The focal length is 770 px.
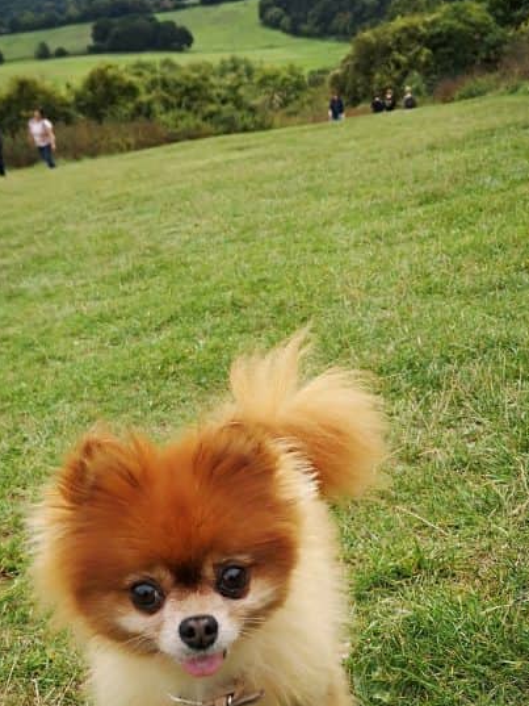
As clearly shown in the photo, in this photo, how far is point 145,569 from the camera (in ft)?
6.28

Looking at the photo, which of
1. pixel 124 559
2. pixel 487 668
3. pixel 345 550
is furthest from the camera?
pixel 345 550

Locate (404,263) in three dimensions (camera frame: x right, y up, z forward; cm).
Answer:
(124, 76, 697)

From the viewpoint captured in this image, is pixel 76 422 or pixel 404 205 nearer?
pixel 76 422

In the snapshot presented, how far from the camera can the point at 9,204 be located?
1899 cm

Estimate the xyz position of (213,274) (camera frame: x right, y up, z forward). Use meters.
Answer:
(-0.55, 0.81, 8.32)

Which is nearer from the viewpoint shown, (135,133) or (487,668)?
(487,668)

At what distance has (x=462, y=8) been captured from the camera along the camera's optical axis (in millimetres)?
62537

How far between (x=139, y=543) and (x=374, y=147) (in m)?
14.6

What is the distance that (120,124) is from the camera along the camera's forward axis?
131 feet

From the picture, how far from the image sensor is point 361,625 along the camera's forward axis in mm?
2927

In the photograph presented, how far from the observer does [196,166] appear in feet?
67.7

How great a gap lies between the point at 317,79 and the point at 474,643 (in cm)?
7306

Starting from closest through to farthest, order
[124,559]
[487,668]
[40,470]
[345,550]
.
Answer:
1. [124,559]
2. [487,668]
3. [345,550]
4. [40,470]

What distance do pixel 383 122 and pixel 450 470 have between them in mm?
20075

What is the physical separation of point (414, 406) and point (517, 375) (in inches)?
24.9

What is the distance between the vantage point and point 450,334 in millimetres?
5188

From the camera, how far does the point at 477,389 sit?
14.5 ft

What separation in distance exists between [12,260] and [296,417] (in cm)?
982

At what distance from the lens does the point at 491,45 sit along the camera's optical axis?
56.3 meters

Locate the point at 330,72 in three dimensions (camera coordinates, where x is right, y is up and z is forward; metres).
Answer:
(5.56, 23.61, 69.70)

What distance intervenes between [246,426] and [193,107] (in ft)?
197

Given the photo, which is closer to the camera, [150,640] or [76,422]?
[150,640]
